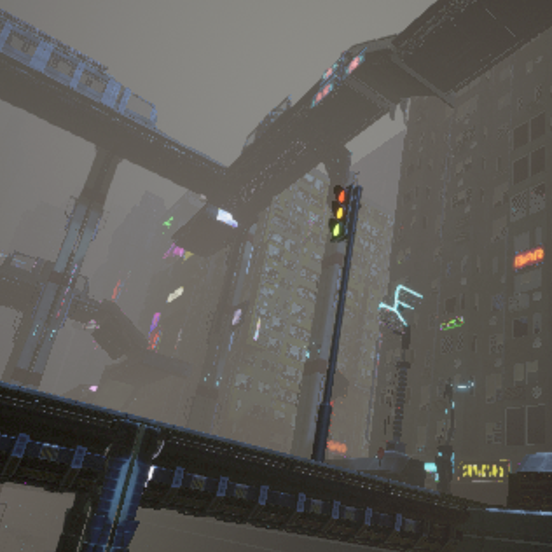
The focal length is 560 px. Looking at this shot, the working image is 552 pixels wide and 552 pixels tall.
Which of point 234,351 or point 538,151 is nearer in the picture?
point 538,151

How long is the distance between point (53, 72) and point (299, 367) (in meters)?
44.8

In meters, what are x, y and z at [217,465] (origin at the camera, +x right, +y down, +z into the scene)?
(-1.58, 5.34, 15.57)

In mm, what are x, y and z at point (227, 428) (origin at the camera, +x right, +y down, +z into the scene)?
(-5567, 18736, 67771)

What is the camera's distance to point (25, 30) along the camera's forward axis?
52.4 metres

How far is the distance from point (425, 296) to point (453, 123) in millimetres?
15251

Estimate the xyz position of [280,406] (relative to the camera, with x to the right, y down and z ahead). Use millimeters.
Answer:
(843, 17126, 72269)

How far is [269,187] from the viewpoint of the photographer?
5651 centimetres

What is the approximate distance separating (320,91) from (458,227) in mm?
14445

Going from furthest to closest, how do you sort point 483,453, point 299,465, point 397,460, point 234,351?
point 234,351 > point 483,453 > point 397,460 > point 299,465

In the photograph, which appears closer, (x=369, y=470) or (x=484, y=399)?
(x=369, y=470)

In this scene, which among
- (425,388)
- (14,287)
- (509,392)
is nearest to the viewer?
(509,392)

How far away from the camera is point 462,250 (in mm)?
40213

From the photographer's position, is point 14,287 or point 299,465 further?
point 14,287

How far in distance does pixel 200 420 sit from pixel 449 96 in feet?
120

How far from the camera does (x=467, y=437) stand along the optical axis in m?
33.8

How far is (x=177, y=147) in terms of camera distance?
180 feet

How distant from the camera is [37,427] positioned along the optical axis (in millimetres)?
13684

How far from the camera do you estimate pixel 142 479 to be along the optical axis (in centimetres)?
1463

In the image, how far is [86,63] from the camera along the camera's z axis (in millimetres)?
54506

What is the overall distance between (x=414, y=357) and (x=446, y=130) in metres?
21.8

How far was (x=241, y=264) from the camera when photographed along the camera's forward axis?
6194 cm

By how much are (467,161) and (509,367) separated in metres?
18.4
